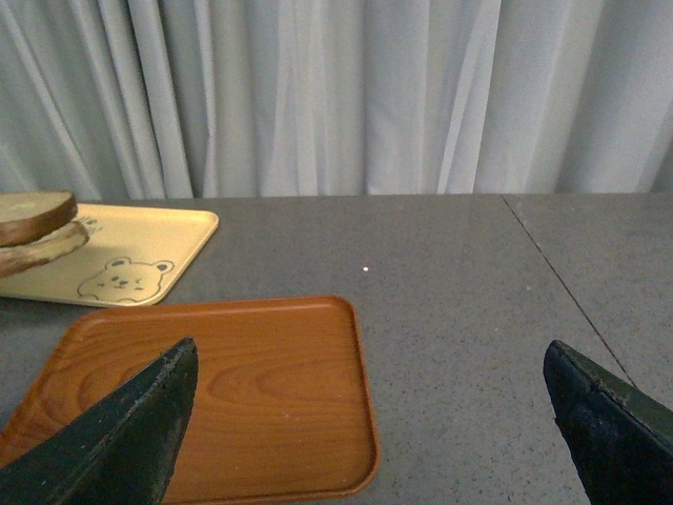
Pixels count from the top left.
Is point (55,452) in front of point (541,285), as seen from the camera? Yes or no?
yes
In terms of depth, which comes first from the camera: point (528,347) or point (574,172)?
That would be point (528,347).
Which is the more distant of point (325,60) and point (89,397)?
That's point (325,60).
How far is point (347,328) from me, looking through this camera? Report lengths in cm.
Looks like 44.4 cm.
